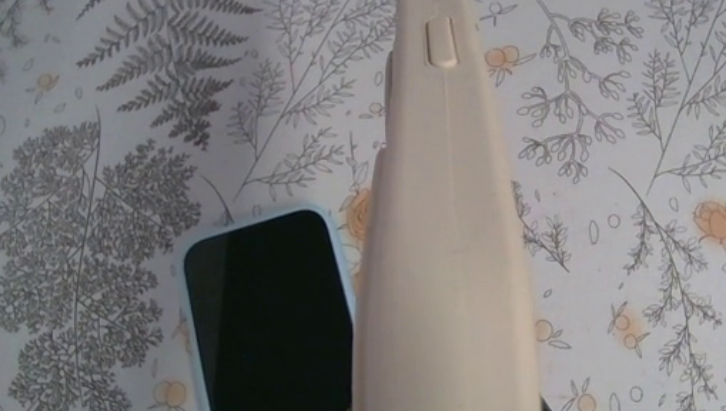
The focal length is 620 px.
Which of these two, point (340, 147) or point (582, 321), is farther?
point (340, 147)

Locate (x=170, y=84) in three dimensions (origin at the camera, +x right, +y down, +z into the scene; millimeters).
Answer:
(-100, -64, 337)

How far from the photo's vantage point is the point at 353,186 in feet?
1.014

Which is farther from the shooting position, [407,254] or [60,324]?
[60,324]

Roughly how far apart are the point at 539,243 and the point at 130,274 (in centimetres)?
19.9

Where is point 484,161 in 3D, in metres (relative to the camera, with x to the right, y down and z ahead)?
(0.015, -0.005, 0.073)

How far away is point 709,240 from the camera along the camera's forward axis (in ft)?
0.905

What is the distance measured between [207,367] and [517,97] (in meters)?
0.195

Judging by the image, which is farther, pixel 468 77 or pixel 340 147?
pixel 340 147

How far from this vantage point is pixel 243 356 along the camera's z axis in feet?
0.942

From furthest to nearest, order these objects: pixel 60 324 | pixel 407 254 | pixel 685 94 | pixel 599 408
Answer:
pixel 60 324 → pixel 685 94 → pixel 599 408 → pixel 407 254

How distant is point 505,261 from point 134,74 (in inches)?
12.48

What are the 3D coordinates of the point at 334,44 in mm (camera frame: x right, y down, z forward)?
(-14, -85, 328)

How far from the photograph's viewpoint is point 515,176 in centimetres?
29.7

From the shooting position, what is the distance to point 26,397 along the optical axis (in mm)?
310

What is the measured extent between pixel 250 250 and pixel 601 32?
209 millimetres

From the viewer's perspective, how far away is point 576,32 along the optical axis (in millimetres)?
309

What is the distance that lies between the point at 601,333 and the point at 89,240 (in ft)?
0.826

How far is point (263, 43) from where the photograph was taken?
33.4 centimetres

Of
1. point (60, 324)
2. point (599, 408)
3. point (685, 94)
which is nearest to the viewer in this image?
point (599, 408)

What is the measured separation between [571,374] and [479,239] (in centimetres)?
23.4

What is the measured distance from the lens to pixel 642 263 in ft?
0.913

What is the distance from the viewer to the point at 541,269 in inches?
11.24
